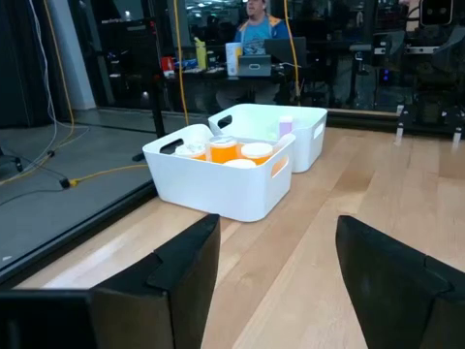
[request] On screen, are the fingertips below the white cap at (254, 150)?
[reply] Yes.
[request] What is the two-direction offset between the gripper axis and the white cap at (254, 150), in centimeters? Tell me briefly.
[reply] You'd move 0.8 cm to the left and 6.6 cm down.
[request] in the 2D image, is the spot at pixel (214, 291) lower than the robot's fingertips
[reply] Yes.
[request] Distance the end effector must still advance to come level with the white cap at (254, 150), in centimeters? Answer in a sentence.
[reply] In the pointing direction, the distance still to close between the jaws and the white cap at (254, 150) is 35.2 cm.
